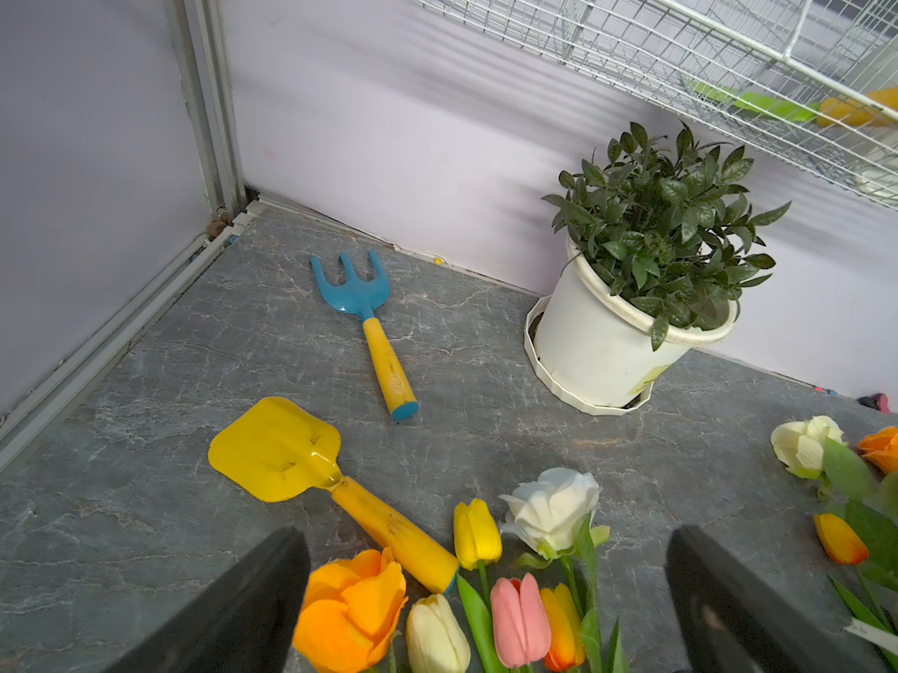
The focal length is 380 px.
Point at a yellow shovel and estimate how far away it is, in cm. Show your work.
Pixel: (275, 452)
Opposite edges: (231, 424), (457, 560)
Size in the image = √((457 − 231)² + (560 − 424)²) = 264 px
Physical size ≈ 19.3 cm
Depth = focal length × physical size ÷ size in the image = 380 × 19.3 ÷ 264 = 27.8 cm
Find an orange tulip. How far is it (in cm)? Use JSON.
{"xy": [841, 540], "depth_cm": 37.4}
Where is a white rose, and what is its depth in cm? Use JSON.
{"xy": [552, 503], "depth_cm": 26.8}
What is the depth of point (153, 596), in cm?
22.6
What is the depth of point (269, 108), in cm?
43.3
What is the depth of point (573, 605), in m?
0.262
